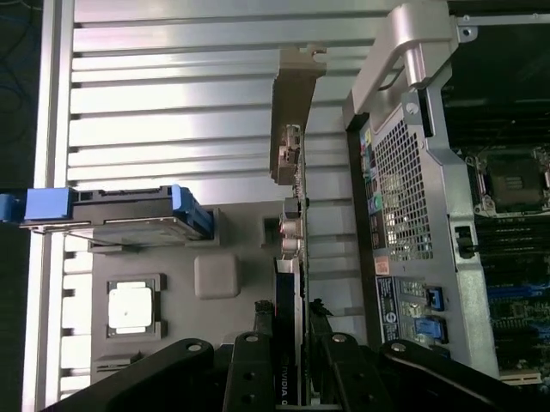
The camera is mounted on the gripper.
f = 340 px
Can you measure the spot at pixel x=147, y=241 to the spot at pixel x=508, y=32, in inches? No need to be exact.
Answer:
13 inches
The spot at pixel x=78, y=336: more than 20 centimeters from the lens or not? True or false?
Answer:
true
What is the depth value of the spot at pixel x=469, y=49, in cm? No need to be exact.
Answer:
26 centimeters
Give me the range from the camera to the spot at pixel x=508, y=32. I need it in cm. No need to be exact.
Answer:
24 centimeters
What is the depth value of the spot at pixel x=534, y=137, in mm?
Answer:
377 millimeters
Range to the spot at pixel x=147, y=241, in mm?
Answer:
311 millimeters
